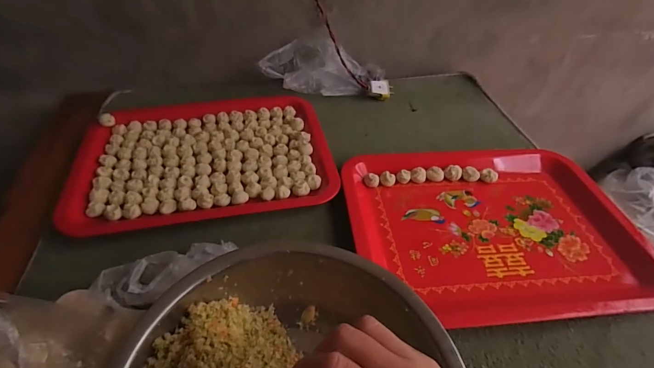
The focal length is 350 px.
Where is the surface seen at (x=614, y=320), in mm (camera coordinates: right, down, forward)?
(317, 150, 404)

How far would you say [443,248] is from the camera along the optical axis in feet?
1.522

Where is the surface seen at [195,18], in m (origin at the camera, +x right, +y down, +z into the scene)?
(-0.239, -0.299, 0.624)

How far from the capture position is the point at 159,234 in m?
0.449

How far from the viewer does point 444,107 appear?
2.307ft

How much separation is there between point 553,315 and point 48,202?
0.649 m

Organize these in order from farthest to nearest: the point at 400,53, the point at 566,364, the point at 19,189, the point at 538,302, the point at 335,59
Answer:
1. the point at 400,53
2. the point at 335,59
3. the point at 19,189
4. the point at 538,302
5. the point at 566,364

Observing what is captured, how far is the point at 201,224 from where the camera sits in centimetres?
46.1

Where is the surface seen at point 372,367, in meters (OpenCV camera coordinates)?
(0.026, 0.107, 0.209)

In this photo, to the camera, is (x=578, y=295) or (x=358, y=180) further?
(x=358, y=180)

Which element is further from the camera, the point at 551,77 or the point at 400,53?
the point at 551,77

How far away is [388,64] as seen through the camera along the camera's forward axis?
0.753 meters

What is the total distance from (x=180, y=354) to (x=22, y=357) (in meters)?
0.111

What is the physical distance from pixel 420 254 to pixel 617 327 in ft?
0.714

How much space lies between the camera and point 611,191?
1.020 meters

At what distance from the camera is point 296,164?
539 mm

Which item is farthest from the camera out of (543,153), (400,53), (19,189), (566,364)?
(400,53)

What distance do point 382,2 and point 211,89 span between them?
37.7 cm

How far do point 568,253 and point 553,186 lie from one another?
125mm

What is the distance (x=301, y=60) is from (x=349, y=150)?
232 mm

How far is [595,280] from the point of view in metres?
0.436

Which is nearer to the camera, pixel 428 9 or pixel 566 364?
pixel 566 364

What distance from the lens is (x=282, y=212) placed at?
0.487m
